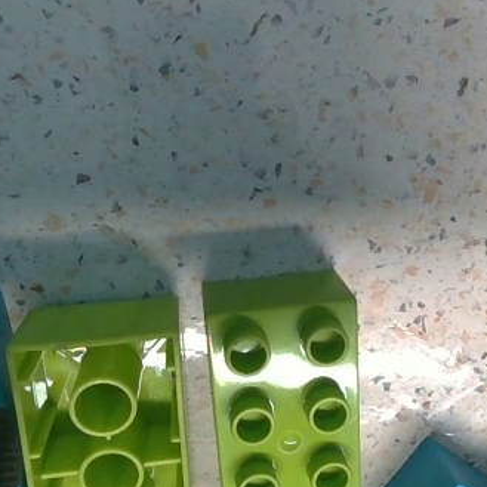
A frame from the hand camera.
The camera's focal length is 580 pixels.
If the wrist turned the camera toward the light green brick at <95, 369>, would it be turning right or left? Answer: left
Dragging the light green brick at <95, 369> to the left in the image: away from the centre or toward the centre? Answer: away from the centre
